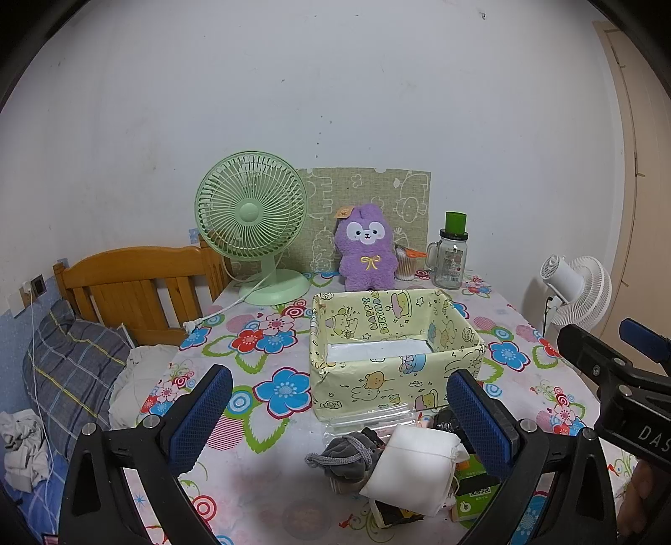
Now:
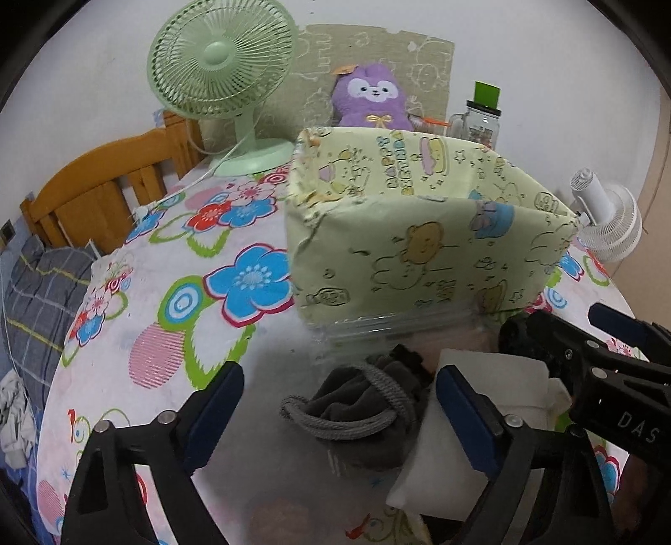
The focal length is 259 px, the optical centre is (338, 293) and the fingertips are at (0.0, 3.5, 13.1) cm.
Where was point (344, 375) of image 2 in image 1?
[338, 441]
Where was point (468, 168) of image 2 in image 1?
[427, 308]
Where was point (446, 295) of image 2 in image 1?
[396, 401]
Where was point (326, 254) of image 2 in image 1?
[329, 387]
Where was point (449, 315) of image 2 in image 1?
[398, 412]
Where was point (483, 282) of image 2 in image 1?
[418, 392]
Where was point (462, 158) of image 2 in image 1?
[421, 302]
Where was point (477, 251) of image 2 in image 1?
[408, 379]
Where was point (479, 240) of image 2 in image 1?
[407, 374]
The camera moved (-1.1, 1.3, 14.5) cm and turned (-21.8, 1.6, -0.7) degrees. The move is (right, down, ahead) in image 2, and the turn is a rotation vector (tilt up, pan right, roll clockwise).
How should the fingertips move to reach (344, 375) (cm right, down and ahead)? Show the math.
In image 1: (338, 441)
Lens distortion: too large to triangulate
Estimated depth ≈ 11.8 cm
Right of the camera ≈ 0.3 cm
Down from the camera ≈ 3.9 cm
Offset = (right, down, depth) - fingertips = (0.3, 3.9, 11.8) - (0.0, 3.5, 13.1) = (0.3, 0.4, -1.3) cm
Between the fingers? yes
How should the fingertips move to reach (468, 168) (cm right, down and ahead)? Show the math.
In image 1: (427, 308)
Lens distortion: too large to triangulate
Estimated depth ≈ 23.0 cm
Right of the camera ≈ 14.0 cm
Down from the camera ≈ -13.4 cm
Offset = (right, down, depth) - fingertips = (14.0, -13.4, 23.0) - (0.0, 3.5, 13.1) = (14.0, -16.9, 9.9) cm
Between the fingers? no
